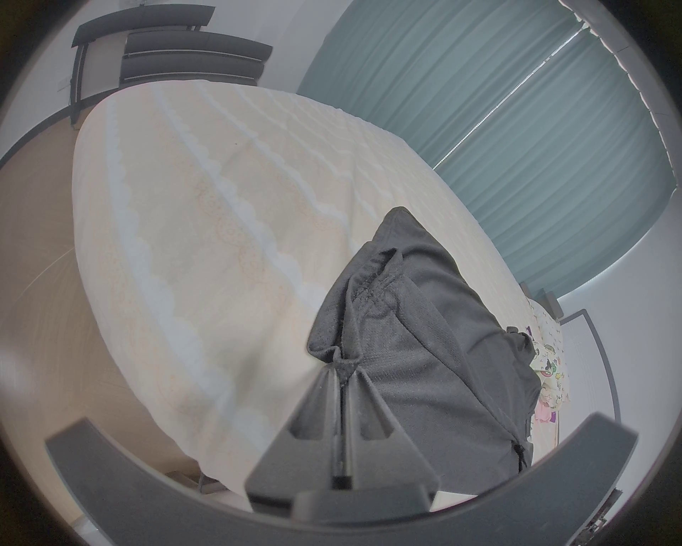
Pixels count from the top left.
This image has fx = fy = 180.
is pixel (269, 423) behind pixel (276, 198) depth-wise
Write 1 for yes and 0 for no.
0
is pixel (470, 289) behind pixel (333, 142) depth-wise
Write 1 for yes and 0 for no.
0
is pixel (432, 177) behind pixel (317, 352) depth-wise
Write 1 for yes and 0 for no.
1
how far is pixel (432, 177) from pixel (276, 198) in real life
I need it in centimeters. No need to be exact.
Close to 91 centimeters.
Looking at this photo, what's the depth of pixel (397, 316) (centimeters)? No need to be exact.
Looks like 15 centimeters.
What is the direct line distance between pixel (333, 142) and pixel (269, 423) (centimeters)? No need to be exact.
39 centimeters or so.
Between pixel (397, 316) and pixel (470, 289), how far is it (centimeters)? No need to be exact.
Roughly 18 centimeters.
